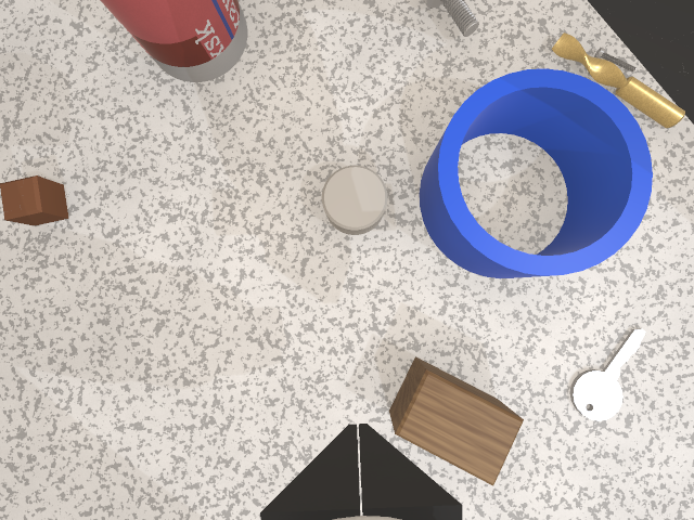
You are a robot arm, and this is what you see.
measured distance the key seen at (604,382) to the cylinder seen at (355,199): 167 mm
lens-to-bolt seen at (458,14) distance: 198 mm
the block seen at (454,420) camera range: 162 mm
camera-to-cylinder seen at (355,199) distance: 185 mm
